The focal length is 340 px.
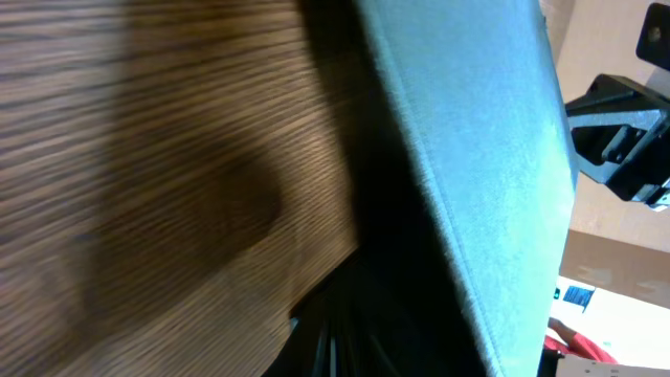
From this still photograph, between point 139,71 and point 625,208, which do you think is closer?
point 139,71

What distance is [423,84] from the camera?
0.074 metres

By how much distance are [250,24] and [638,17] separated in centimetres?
89.0

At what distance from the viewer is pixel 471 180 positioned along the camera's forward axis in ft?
0.278

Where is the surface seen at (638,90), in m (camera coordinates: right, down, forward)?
(0.217, -0.071, 0.242)

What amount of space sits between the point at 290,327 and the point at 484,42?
4.82 inches

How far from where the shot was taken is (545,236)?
0.123m

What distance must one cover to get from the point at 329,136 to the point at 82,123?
7.5 cm

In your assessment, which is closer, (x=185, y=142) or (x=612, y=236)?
(x=185, y=142)

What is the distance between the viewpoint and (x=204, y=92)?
7.8cm

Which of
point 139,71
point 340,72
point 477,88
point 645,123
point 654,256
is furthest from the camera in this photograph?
point 654,256

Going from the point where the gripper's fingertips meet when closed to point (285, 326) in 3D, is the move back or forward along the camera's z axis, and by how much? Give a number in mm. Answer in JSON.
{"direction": "forward", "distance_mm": 38}

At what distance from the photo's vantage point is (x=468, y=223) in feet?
0.267

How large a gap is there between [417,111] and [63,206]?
7.0 cm

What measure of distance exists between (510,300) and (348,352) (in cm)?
5.4

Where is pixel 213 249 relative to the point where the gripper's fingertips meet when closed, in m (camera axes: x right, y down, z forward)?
(-0.032, -0.017, -0.003)

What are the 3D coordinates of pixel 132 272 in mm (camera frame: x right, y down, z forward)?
(-45, 19, 75)

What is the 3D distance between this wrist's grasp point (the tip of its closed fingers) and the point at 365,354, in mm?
35

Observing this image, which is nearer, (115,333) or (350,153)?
(115,333)

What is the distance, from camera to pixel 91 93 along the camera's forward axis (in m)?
0.060

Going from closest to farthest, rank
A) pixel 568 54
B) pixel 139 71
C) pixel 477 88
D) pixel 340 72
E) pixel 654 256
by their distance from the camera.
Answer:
1. pixel 139 71
2. pixel 477 88
3. pixel 340 72
4. pixel 568 54
5. pixel 654 256

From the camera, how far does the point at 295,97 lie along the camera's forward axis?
0.102 m

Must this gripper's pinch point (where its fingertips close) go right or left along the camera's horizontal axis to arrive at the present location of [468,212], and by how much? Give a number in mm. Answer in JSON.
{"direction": "right", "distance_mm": 33}

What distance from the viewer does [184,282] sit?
0.088m

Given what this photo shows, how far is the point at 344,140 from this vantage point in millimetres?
130

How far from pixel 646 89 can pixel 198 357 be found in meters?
0.326

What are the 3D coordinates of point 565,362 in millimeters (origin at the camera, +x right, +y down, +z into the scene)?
(327, 246, 478)
